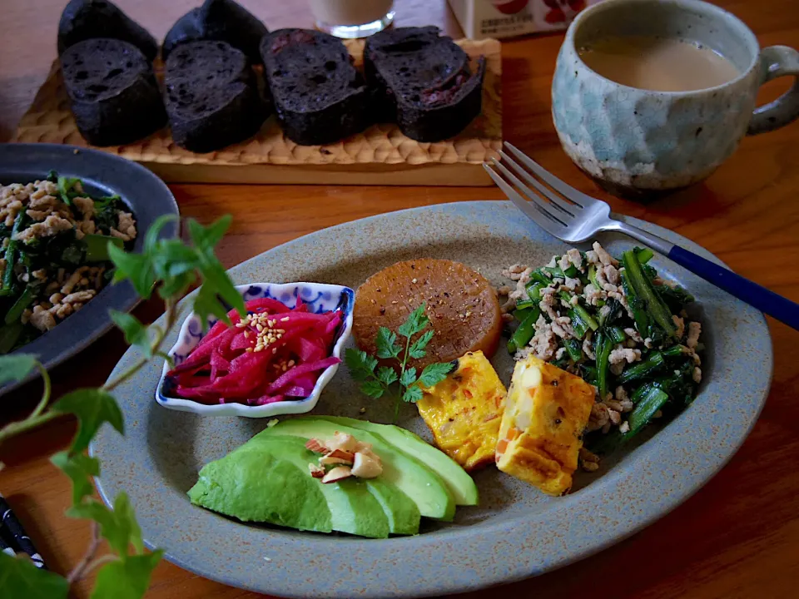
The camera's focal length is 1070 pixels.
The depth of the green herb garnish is seventeen inches.
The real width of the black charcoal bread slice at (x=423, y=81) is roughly three inches.
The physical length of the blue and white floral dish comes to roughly four inches.
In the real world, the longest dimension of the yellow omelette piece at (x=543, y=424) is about two inches.
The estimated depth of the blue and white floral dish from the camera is eighteen inches.
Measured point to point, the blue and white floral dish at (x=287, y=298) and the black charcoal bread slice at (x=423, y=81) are seven inches apart.
